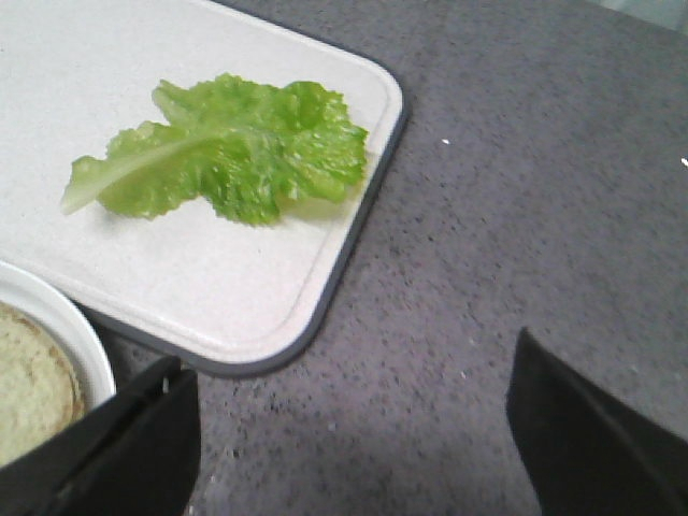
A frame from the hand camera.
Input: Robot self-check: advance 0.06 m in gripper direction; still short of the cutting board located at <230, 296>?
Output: Yes
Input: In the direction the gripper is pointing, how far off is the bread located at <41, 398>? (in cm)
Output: 7.8 cm
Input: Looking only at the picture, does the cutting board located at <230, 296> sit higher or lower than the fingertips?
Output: Higher
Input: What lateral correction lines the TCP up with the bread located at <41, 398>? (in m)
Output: Left: 0.122 m
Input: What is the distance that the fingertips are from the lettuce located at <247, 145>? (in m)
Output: 0.207 m
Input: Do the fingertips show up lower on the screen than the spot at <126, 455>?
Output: No
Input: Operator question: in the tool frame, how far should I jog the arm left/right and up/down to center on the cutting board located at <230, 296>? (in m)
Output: Left: 0.060 m and down: 0.047 m
